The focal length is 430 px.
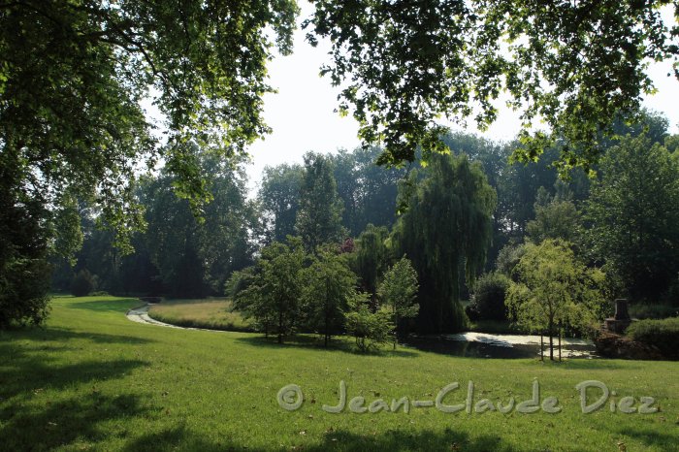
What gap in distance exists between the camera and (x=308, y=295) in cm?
2269

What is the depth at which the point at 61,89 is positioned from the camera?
34.9 ft

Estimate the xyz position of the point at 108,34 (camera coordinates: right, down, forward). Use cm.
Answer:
(-532, -441, 997)

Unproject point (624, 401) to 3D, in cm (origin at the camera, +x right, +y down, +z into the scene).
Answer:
(569, 350, 866)

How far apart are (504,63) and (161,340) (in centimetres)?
1573

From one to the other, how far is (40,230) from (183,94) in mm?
10792

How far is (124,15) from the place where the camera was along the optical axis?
12.7 m

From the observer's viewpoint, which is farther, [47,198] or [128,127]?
[47,198]

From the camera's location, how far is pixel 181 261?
213ft

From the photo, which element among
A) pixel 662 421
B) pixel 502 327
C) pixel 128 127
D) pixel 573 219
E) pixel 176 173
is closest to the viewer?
pixel 662 421

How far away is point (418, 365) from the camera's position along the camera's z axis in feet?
49.2

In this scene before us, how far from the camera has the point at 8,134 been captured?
1091 centimetres

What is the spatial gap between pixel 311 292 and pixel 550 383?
1347 centimetres

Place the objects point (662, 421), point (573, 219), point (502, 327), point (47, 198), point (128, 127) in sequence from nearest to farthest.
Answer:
point (662, 421)
point (128, 127)
point (47, 198)
point (502, 327)
point (573, 219)

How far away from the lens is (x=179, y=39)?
29.4ft

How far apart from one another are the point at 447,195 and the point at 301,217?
1496 inches

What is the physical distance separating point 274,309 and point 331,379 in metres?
12.5

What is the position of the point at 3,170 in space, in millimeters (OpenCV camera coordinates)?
(-10159, -1686, 13094)

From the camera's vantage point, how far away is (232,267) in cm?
7269

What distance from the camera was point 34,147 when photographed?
1182 centimetres

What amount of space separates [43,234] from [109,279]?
210 feet

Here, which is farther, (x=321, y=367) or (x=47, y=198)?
(x=47, y=198)

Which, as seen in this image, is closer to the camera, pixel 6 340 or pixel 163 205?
pixel 6 340
